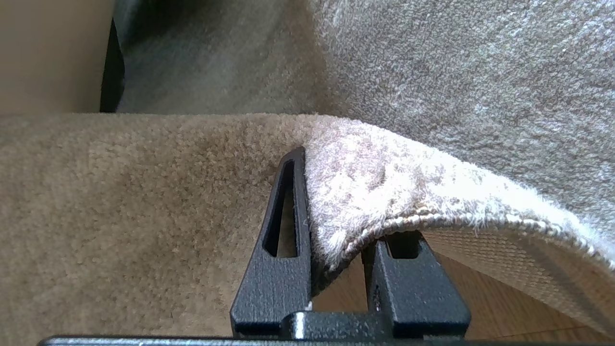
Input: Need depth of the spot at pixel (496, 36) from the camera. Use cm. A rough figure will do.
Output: Close to 21 cm.
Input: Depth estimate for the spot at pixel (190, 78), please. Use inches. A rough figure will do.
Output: Somewhere near 20 in.
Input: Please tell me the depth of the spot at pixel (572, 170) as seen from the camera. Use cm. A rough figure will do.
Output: About 20 cm.
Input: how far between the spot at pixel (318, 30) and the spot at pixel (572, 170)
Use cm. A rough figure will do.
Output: Approximately 24 cm.
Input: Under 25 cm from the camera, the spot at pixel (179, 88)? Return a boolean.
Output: False
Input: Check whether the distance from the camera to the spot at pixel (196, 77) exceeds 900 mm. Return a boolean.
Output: False
